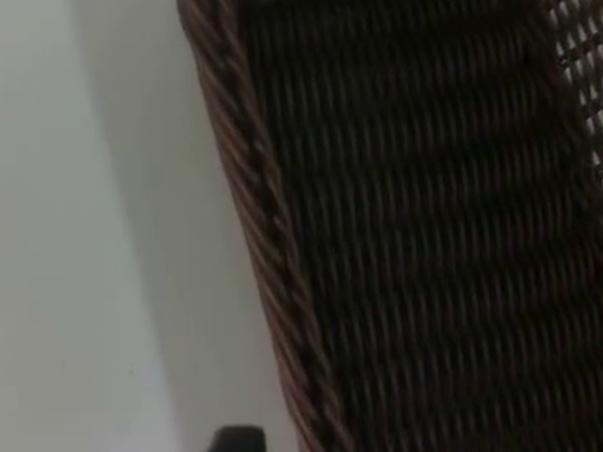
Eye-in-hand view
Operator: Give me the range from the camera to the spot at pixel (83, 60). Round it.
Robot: It's 35 cm away.
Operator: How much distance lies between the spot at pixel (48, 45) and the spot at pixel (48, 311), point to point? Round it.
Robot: About 10 cm, straight-line.
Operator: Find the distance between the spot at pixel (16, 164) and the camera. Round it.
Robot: 33 cm.
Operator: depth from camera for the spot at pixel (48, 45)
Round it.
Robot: It's 35 cm away.
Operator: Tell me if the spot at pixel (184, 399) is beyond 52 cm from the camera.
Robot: No.
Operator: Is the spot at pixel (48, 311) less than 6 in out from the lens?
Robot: No.
